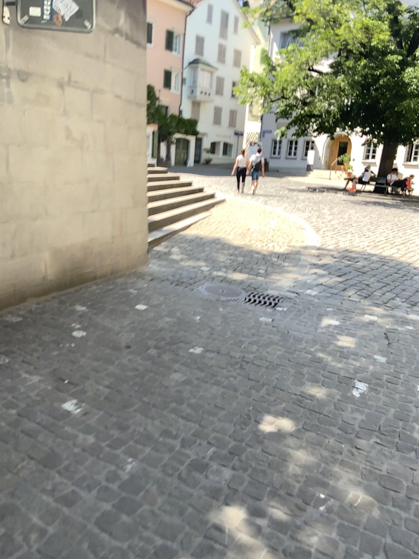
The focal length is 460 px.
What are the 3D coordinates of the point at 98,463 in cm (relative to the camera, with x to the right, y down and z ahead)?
(-51, 83, 209)

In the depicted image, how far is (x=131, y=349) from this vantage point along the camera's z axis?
10.8ft

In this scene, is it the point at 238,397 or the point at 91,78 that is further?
the point at 91,78

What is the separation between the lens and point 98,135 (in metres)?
4.68

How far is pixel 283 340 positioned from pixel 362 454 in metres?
1.47

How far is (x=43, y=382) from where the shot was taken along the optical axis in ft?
8.90

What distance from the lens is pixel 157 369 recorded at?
3.03m

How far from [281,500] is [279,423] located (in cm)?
59

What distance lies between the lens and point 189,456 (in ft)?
7.24

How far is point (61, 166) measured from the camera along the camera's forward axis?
418cm

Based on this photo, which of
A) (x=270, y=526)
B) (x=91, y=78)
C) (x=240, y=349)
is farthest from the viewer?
(x=91, y=78)

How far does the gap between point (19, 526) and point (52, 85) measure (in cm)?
346

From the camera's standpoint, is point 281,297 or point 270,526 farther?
point 281,297

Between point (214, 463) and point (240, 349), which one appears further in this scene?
point (240, 349)

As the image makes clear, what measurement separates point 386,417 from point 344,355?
33.4 inches

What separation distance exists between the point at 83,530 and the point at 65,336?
1842mm

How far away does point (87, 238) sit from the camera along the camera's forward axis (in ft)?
15.3

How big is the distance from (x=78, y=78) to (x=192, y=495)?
3.76 metres

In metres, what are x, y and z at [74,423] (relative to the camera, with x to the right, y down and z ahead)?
(-0.69, 0.74, 2.35)

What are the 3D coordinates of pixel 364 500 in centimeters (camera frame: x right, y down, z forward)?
(68, 98, 204)

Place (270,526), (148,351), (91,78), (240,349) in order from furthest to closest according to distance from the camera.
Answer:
(91,78)
(240,349)
(148,351)
(270,526)

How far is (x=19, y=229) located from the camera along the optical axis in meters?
3.82

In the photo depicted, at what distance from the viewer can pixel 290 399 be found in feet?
9.28
